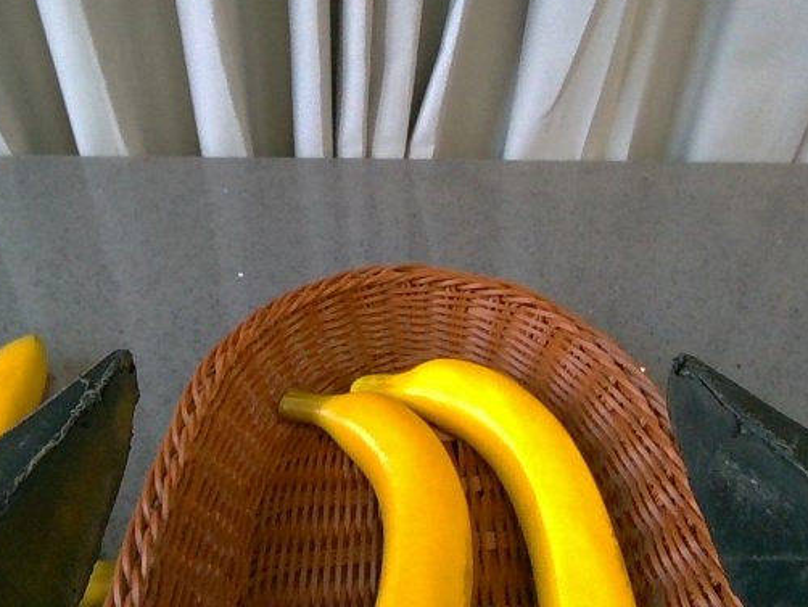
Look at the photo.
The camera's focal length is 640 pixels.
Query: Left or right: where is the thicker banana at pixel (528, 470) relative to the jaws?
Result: Right, judging by the image.
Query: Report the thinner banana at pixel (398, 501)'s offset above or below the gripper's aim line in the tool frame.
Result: The TCP, moving up or down in gripper coordinates to center on the thinner banana at pixel (398, 501), needs to go 17.5 centimeters down.
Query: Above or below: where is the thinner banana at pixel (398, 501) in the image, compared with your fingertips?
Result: The thinner banana at pixel (398, 501) appears below the fingertips in the image.
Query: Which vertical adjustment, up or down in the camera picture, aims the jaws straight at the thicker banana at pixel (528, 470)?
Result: Head down to aim at the thicker banana at pixel (528, 470).
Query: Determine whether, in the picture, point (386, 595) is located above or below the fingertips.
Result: Point (386, 595) appears below the fingertips in the picture.
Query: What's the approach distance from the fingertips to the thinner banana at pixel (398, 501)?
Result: Close to 10.7 centimeters.
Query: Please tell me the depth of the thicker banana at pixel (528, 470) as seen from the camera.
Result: It's 29.3 centimeters away.
